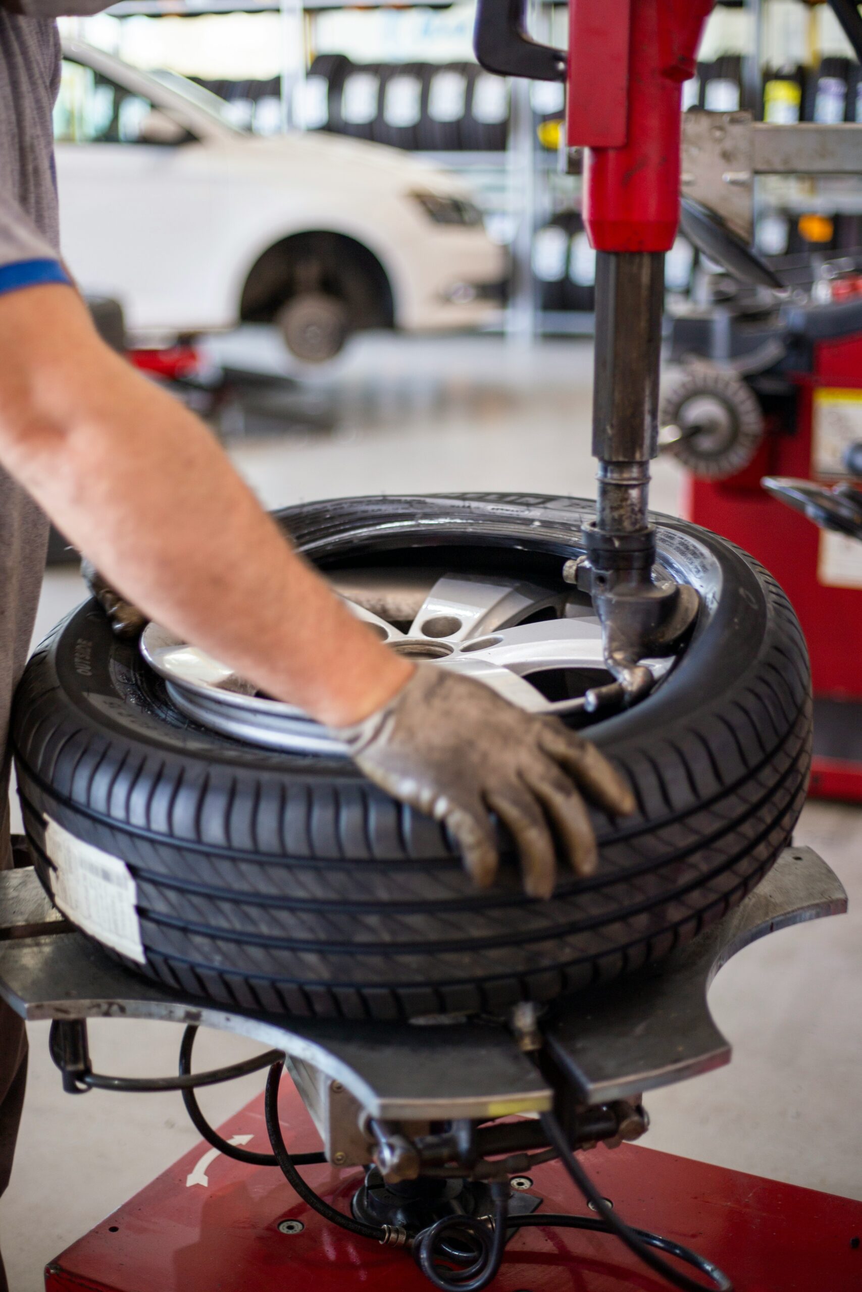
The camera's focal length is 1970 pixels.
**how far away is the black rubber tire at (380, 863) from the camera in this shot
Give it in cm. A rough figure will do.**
138

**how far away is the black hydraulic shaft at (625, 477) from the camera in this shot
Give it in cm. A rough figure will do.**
163

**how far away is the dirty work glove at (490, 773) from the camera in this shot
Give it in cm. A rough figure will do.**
135

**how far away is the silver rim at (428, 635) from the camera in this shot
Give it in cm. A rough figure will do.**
186

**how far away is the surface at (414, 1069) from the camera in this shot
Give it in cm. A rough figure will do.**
138

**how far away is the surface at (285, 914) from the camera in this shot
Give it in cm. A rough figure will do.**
140

